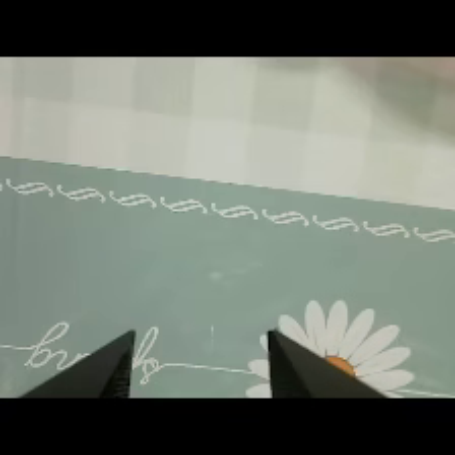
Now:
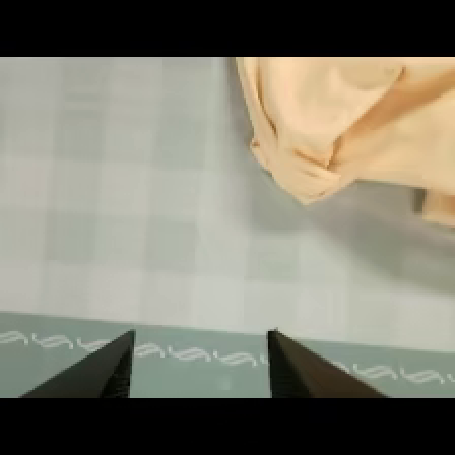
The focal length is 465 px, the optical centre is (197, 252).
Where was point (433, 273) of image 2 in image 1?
out of view
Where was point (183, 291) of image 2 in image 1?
[178, 134]
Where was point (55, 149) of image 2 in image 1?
out of view
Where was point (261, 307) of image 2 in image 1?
[266, 156]
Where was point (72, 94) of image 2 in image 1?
out of view
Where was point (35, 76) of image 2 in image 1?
out of view
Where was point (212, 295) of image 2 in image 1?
[211, 140]
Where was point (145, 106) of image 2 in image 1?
out of view
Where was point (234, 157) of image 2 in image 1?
out of view
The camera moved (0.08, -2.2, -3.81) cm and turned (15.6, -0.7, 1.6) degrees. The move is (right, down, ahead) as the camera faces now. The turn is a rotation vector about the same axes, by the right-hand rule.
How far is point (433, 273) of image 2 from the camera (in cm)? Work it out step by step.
In image 1: out of view, so can't triangulate
Depth by eye ≈ 35.7 cm
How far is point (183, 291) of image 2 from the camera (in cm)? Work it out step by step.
In image 1: (178, 134)
Lens distortion: small
Corrected for the turn = (178, 134) rotated by (-15.6, 0.7, -1.6) degrees = (183, 264)
Shift in y = 264 - 291 = -27 px
Pixels from centre = 264 - 252 = 12 px
Depth = (focal length * move down - pixels from centre * move ahead) / shift = (465 * (-2.2) - 12 * (-3.81)) / (-27) = (-1023 - (-45.72)) / (-27) = -977.28 / (-27) = 36.2 cm
